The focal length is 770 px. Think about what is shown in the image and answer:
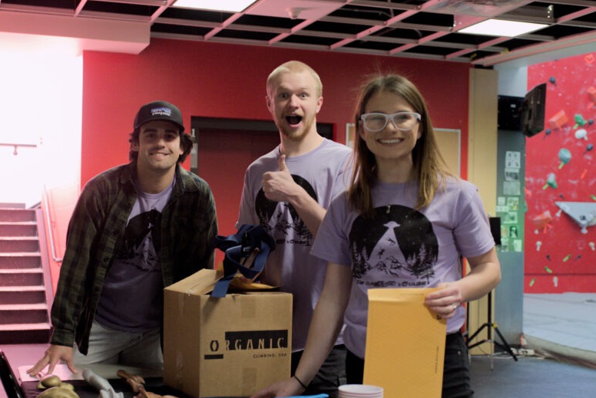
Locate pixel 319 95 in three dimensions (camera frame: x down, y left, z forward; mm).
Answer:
(-336, -68, 2522)

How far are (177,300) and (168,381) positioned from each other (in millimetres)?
228

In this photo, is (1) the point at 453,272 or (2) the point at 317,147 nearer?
(1) the point at 453,272

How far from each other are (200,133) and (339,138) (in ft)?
4.60

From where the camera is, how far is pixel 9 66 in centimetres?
1191

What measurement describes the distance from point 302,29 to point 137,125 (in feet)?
16.1

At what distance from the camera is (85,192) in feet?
8.08

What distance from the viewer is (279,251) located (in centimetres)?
244

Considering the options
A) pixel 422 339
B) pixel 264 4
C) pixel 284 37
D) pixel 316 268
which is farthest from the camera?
pixel 284 37

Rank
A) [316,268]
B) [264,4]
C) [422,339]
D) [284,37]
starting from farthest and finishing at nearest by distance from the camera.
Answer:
[284,37] → [264,4] → [316,268] → [422,339]

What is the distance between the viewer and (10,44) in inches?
275

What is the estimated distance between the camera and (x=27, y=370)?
90.6 inches

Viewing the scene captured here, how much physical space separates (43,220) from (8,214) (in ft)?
1.82

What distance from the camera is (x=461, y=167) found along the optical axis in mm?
8282

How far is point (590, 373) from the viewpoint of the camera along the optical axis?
718 centimetres

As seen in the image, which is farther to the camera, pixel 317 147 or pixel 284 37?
pixel 284 37

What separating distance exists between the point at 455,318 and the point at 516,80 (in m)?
7.28

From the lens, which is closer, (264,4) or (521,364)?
(264,4)

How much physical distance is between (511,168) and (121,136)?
13.6 feet

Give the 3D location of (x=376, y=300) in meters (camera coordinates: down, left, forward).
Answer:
(0.21, -0.16, 1.56)

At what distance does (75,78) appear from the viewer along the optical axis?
770 centimetres

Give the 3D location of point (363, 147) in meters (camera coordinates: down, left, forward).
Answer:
(-0.13, -0.16, 1.90)

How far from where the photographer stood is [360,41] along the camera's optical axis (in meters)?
7.73
